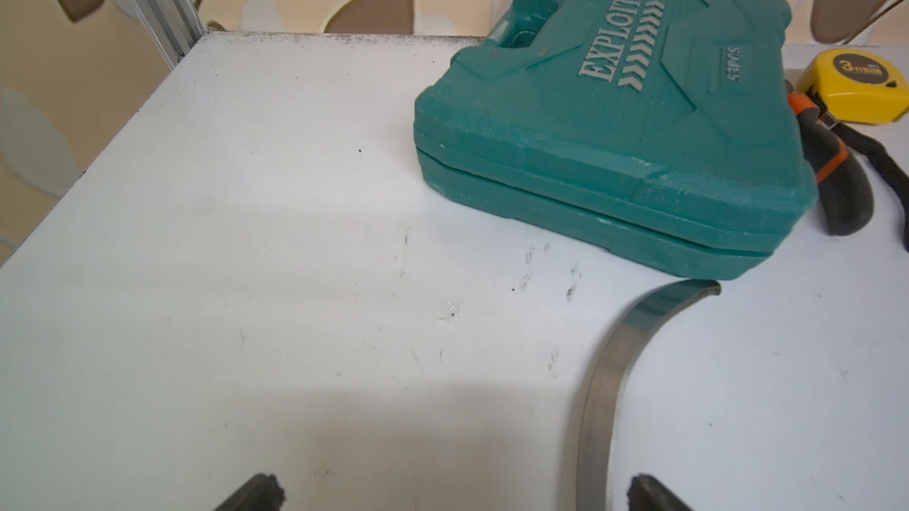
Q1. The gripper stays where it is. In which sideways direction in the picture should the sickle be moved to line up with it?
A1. left

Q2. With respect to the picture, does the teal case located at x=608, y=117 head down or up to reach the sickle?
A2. down

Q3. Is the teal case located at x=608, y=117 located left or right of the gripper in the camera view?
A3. right

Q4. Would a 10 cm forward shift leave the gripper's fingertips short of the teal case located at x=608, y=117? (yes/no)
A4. Yes

